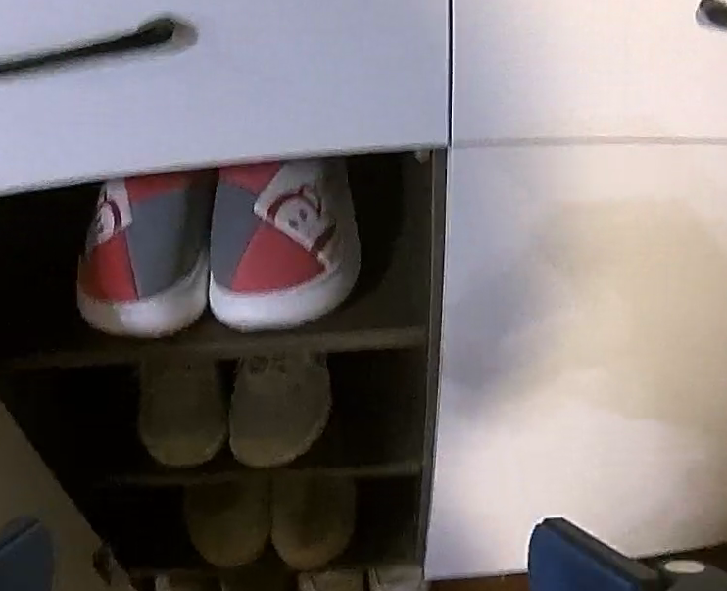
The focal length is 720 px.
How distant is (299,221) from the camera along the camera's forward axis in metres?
0.556

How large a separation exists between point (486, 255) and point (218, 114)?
7.61 inches

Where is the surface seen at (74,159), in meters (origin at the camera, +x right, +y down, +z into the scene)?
(-0.163, -0.080, 0.392)

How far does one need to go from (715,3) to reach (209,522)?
2.538 feet

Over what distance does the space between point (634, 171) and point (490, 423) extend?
0.270 meters

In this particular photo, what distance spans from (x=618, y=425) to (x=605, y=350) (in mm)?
114

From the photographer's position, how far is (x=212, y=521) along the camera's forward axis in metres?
0.851

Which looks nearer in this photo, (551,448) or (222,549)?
(551,448)

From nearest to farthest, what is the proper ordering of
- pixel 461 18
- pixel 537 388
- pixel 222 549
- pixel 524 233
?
pixel 461 18 < pixel 524 233 < pixel 537 388 < pixel 222 549

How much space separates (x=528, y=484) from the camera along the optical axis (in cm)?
68.8

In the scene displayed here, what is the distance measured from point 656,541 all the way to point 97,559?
26.18 inches

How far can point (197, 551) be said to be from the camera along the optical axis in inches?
33.85

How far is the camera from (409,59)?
361 mm

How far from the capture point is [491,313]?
1.674 ft

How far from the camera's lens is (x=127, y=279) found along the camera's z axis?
0.544 m

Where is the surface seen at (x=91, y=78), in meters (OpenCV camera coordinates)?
(-0.141, -0.116, 0.356)

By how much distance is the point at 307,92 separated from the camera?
0.373m

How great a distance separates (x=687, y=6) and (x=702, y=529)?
67.5cm

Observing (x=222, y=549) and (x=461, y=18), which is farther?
(x=222, y=549)

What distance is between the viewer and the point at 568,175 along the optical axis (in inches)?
16.59

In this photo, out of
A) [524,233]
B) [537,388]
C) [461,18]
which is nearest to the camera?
[461,18]

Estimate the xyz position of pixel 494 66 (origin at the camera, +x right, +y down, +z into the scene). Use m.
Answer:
(0.069, -0.119, 0.366)

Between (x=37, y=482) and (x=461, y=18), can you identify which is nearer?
(x=461, y=18)
